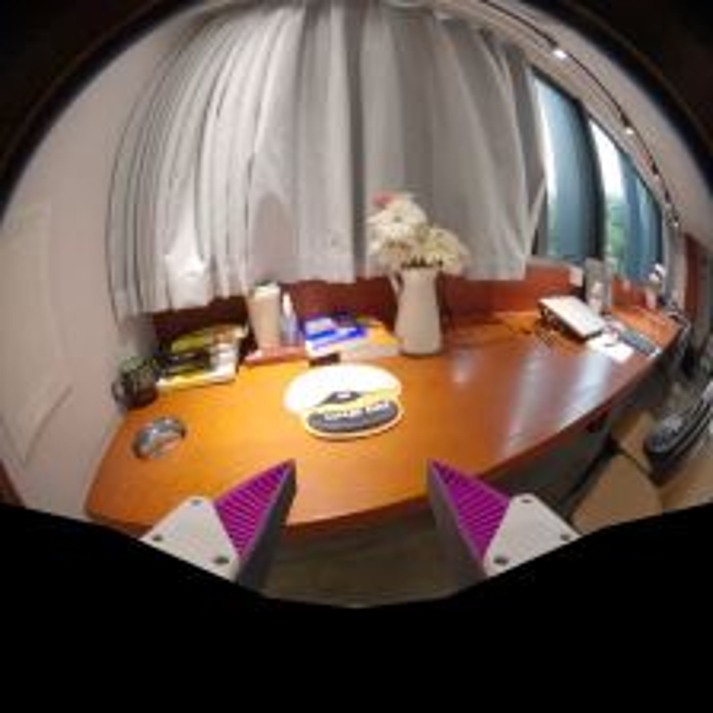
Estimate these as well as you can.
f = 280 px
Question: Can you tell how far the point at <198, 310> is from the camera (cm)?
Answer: 72.1 cm

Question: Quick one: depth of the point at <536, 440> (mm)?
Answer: 390 mm

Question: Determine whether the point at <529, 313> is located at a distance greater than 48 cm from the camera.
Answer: yes

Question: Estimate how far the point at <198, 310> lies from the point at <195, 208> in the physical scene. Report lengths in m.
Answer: 0.336 m

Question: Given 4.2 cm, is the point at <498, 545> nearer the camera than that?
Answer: no

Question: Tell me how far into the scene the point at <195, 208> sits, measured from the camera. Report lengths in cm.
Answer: 46.7 cm

